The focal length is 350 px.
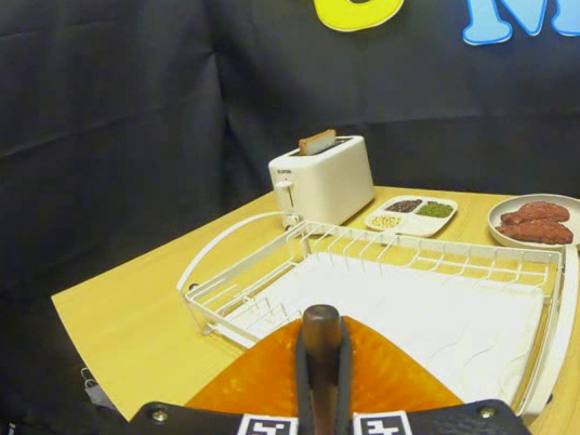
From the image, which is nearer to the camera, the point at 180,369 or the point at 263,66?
the point at 180,369

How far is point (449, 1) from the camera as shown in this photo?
603 millimetres

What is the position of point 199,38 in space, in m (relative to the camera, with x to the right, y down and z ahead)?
(-0.341, -0.715, 1.084)

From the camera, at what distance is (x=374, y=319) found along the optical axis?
392 millimetres

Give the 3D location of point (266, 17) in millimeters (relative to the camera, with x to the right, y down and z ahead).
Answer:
(-90, -709, 944)

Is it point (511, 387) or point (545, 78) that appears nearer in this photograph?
point (511, 387)

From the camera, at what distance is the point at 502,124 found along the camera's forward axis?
639 mm

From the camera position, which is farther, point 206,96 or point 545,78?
point 206,96

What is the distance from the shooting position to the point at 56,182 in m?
0.90

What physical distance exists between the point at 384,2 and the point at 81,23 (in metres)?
0.93

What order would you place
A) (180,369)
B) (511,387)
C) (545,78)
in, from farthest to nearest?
1. (545,78)
2. (180,369)
3. (511,387)

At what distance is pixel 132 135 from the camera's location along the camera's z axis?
3.378ft

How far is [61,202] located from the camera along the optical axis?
0.92 m

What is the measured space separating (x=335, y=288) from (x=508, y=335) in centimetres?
24.8

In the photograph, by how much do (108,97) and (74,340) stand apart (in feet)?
2.81

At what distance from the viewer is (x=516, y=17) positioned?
1.702 ft

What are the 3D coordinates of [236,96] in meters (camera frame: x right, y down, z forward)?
(-0.193, -0.472, 1.153)

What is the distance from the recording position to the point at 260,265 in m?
0.59

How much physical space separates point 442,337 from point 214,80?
3.834 ft

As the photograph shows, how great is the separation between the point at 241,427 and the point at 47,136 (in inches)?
43.77

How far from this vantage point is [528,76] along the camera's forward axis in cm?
55.8

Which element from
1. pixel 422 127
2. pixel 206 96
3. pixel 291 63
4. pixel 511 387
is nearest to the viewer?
pixel 511 387

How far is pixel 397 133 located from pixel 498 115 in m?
0.26
